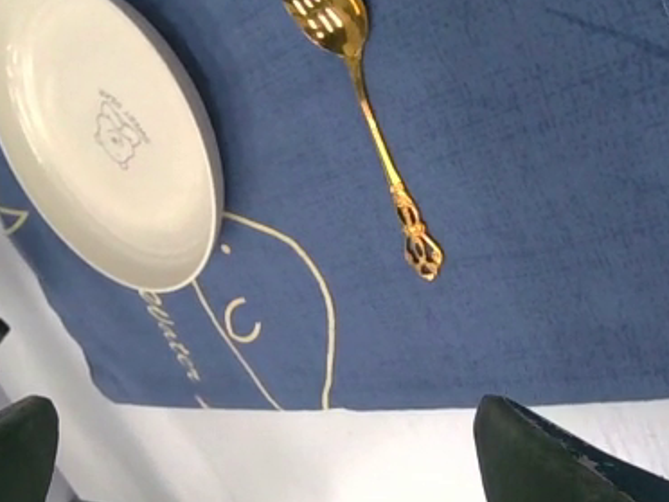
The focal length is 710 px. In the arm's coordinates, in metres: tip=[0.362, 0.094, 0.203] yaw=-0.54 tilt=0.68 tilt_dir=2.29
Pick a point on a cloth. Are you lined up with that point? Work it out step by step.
Cloth: at (572, 110)
Going straight down, the gripper lands at: (564, 122)
Offset right in the image ~ 0.002 m
Offset up in the image ~ 0.005 m
Image right, in the arm's axes = (cos(yaw), sin(yaw)) = (cos(-0.54), sin(-0.54)) = (0.858, -0.514)
Image up, in the arm's axes = (-sin(yaw), cos(yaw)) = (0.514, 0.858)
Move = offset right * image right + offset up * image up = 0.002 * (0.858, -0.514) + 0.005 * (0.514, 0.858) = (0.004, 0.003) m
Goal = tip + move = (0.362, 0.094) + (0.004, 0.003) = (0.366, 0.097) m
Distance to move = sqrt(0.004**2 + 0.003**2) = 0.005 m
Lined up (within 0.02 m)? 0.005 < 0.02, so yes
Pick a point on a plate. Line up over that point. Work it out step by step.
Plate: at (99, 121)
Going straight down, the gripper lands at: (564, 122)
Offset right in the image ~ -0.269 m
Offset up in the image ~ -0.074 m
Image right, in the arm's axes = (cos(yaw), sin(yaw)) = (cos(-0.54), sin(-0.54)) = (0.858, -0.514)
Image up, in the arm's axes = (-sin(yaw), cos(yaw)) = (0.514, 0.858)
Move = offset right * image right + offset up * image up = -0.269 * (0.858, -0.514) + (-0.074) * (0.514, 0.858) = (-0.269, 0.075) m
Goal = tip + move = (0.362, 0.094) + (-0.269, 0.075) = (0.093, 0.169) m
Distance to move = sqrt((-0.269)**2 + 0.075**2) = 0.279 m
Lined up before moving (within 0.02 m)? 0.279 >= 0.02, so no
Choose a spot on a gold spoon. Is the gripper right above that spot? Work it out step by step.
Gold spoon: at (324, 2)
Going straight down, the gripper lands at: (564, 122)
Offset right in the image ~ -0.100 m
Offset up in the image ~ 0.027 m
Image right, in the arm's axes = (cos(yaw), sin(yaw)) = (cos(-0.54), sin(-0.54)) = (0.858, -0.514)
Image up, in the arm's axes = (-sin(yaw), cos(yaw)) = (0.514, 0.858)
Move = offset right * image right + offset up * image up = -0.100 * (0.858, -0.514) + 0.027 * (0.514, 0.858) = (-0.072, 0.075) m
Goal = tip + move = (0.362, 0.094) + (-0.072, 0.075) = (0.290, 0.169) m
Distance to move = sqrt((-0.072)**2 + 0.075**2) = 0.104 m
Lined up (within 0.02 m)? 0.104 >= 0.02, so no
